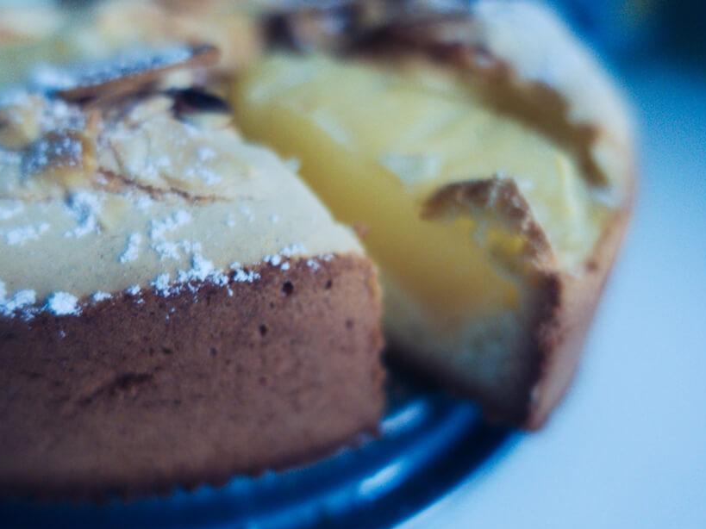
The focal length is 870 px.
Question: Need depth of the sliced almond @ (134, 73) from the camera. No need to be exact. Say it as you would aloud.
Answer: Eleven centimetres

Question: What's the end-to-end length of the sliced almond @ (134, 73)? No need to be exact. Say it as you would aloud.
Answer: Two centimetres

